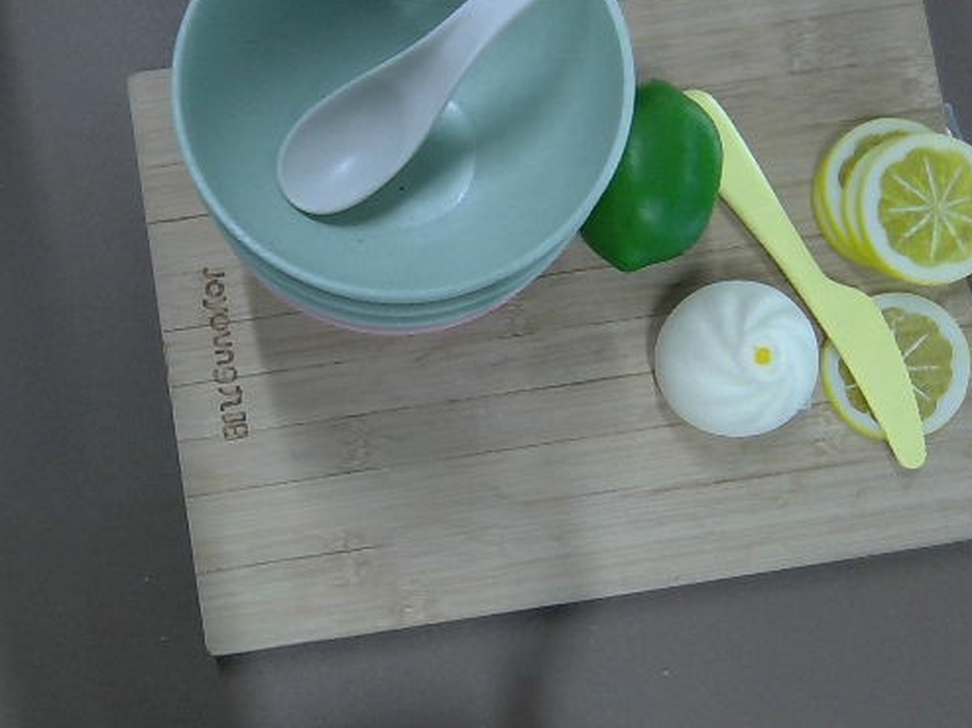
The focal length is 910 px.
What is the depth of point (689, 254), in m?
0.373
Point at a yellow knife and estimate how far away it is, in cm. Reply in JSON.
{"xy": [847, 313], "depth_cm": 36.4}
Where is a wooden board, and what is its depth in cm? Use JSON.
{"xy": [492, 465], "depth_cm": 36.8}
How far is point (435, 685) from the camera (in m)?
0.370
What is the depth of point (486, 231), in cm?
30.1
